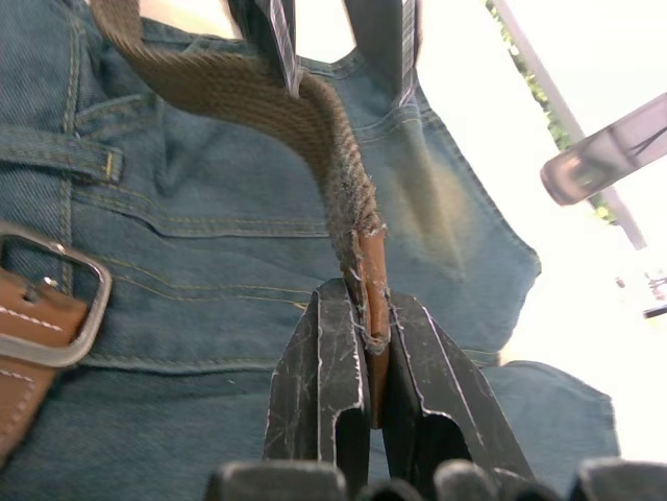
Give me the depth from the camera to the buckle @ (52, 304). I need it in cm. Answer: Roughly 12.9 centimetres.
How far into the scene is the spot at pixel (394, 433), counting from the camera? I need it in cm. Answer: Roughly 6.9 centimetres.
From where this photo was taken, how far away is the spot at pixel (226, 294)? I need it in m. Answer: Roughly 0.185 metres.
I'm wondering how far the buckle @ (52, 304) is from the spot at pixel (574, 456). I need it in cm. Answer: Roughly 33.0 centimetres.
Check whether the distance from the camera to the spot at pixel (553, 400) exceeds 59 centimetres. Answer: No.
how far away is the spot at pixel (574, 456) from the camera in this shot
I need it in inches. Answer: Roughly 11.1 inches.
